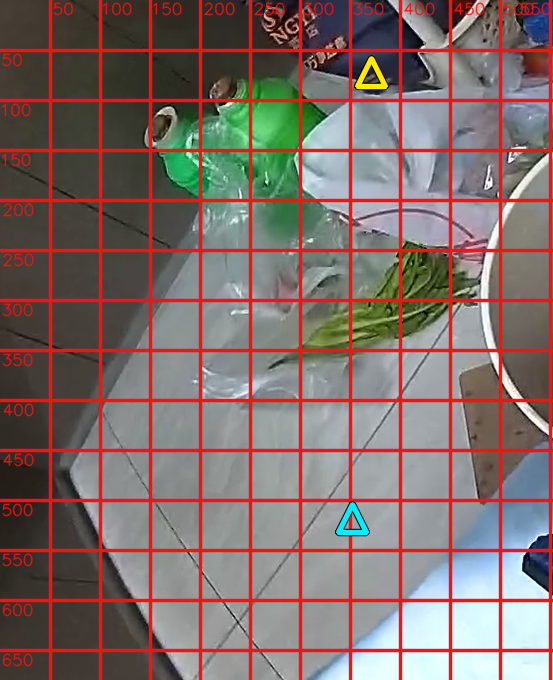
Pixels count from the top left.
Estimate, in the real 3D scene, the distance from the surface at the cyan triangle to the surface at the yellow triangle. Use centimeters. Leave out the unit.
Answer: 67.3
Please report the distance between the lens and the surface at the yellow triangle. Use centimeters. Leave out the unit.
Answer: 84.6
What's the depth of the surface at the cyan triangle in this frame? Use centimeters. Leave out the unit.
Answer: 89.4
